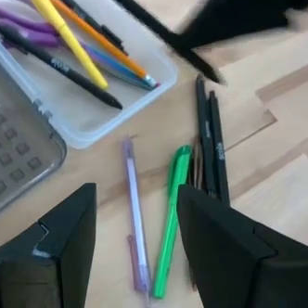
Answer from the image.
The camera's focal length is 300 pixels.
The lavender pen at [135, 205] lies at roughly 260 millimetres from the camera.
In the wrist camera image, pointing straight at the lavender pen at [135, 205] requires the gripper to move down.
